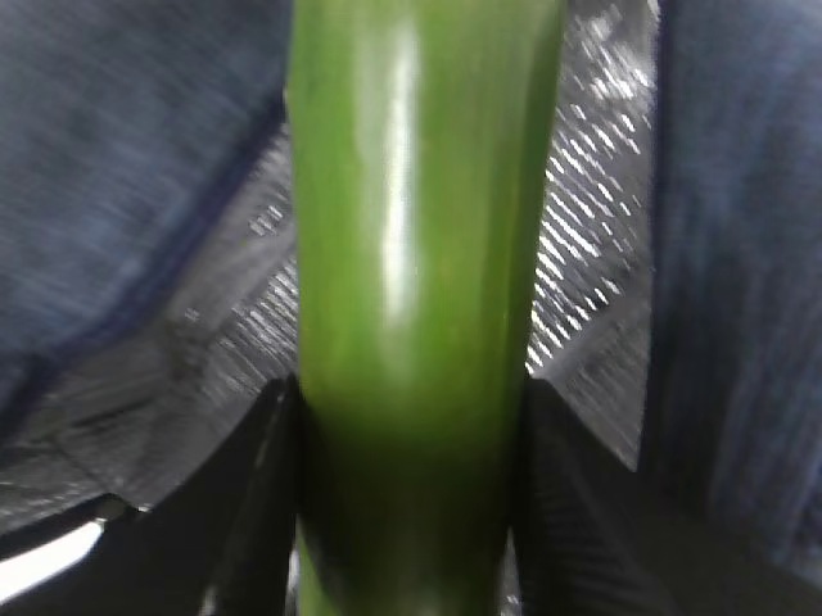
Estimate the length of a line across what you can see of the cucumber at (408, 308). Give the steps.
Physical size ~ 3.4 cm
Edges: (301, 308), (531, 308)
Size in the image = 531 - 301 = 230 px
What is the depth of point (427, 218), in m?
0.082
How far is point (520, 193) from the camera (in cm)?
8.6
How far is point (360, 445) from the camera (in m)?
0.091
